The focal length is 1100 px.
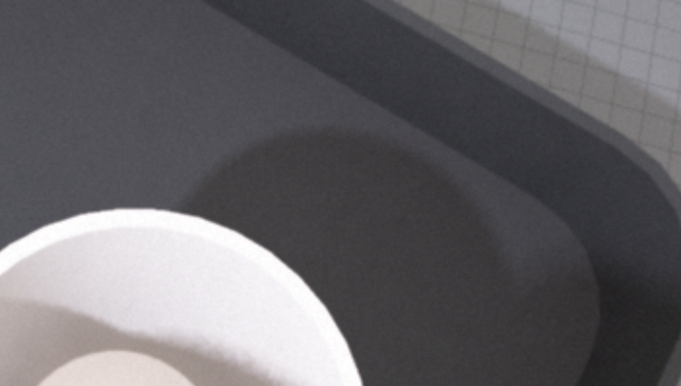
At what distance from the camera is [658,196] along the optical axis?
0.910ft

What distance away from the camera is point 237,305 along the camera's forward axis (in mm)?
224

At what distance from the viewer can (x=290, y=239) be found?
0.976 ft

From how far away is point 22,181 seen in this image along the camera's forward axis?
0.284m

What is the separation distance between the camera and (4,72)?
0.291 m
